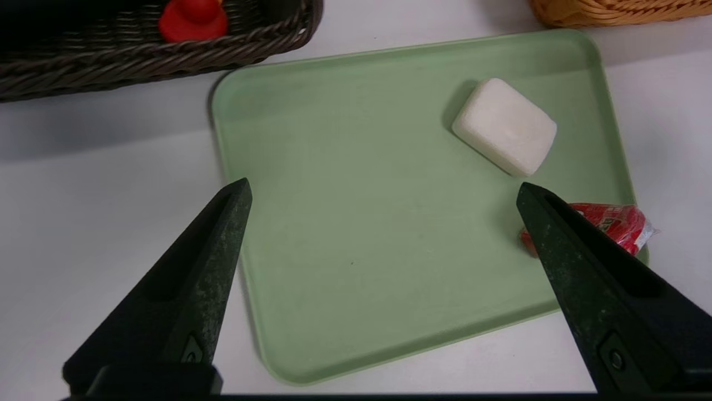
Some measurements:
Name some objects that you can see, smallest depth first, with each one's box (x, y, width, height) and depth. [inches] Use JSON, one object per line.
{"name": "dark brown wicker basket", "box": [0, 0, 323, 101], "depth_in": 8.0}
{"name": "red plastic wrapper", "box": [520, 203, 137, 54], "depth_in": 10.2}
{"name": "red plastic object", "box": [159, 0, 69, 42], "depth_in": 10.6}
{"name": "white soap bar", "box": [452, 78, 105, 99], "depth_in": 12.6}
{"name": "green tray", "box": [212, 30, 423, 354], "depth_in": 12.6}

